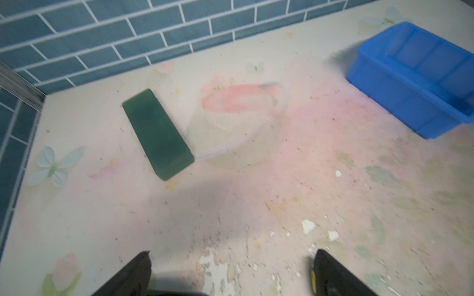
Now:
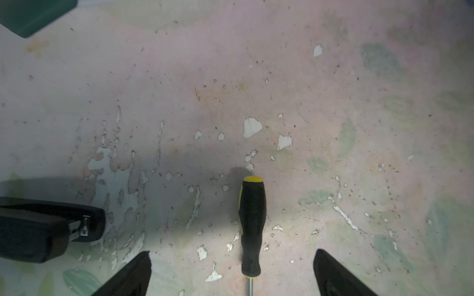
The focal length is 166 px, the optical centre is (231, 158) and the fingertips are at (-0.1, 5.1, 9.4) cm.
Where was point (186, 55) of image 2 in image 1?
[257, 183]
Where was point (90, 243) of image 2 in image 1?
out of view
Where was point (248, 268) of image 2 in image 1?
out of view
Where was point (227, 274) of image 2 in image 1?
out of view
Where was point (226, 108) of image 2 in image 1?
[288, 213]
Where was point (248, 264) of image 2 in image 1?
out of view
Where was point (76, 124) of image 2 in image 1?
[192, 231]
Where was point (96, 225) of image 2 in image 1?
out of view
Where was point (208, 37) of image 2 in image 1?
[269, 171]
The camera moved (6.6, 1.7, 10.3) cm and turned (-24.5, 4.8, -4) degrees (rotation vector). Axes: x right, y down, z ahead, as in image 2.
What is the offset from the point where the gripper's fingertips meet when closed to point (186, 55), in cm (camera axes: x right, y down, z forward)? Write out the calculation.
Match in image 1: (257, 183)
Lens distortion: small
With the camera's turn undone = (257, 183) rotated by (24.5, -4.8, 4) degrees = (244, 112)
Shift in x = 244 - 186 = 58 px
Pixels from centre = 244 - 231 = 13 px
Depth = (focal length * move right - pixels from centre * move ahead) / shift = (166 * 6.6 - 13 * 10.3) / 58 = (1095.6 - 133.9) / 58 = 961.7 / 58 = 16.6 cm
Right of the camera ≈ -4.6 cm
Down from the camera ≈ -9.6 cm
Offset = (right, down, depth) - fingertips = (-4.6, -9.6, 16.6) - (-0.1, 5.1, 9.4) = (-4.5, -14.7, 7.2) cm
Would the fingertips close on that exact spot? no
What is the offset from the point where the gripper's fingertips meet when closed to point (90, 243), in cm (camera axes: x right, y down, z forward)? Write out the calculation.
Match in image 1: out of view, so can't triangulate
Estimated depth ≈ 15.7 cm
Right of the camera ≈ -13.4 cm
Down from the camera ≈ 7.5 cm
Offset = (right, down, depth) - fingertips = (-13.4, 7.5, 15.7) - (-0.1, 5.1, 9.4) = (-13.3, 2.4, 6.3) cm
Would the fingertips close on that exact spot? no
